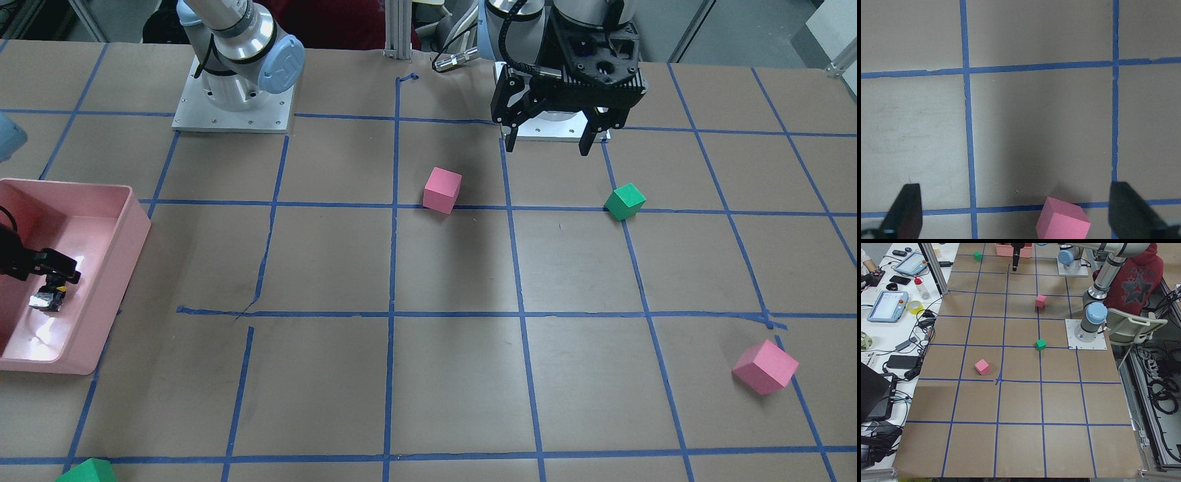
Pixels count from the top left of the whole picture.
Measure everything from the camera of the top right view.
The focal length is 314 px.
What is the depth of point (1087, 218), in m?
0.487
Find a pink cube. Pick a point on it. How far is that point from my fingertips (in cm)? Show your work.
Where the fingertips would meet: at (1015, 188), depth: about 15.9 cm
Pink cube: at (1062, 231), depth: about 47.0 cm
Forward = object depth - fingertip depth = 47.0 - 15.9 = 31.1 cm
Right of the fingertips: about 9.4 cm
Down from the fingertips: about 14.0 cm
Total distance = sqrt(forward^2 + right^2 + down^2) = sqrt(31.1^2 + 9.4^2 + 14.0^2) = 35.4 cm
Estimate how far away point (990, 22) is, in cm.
49.1
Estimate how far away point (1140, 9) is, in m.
0.488
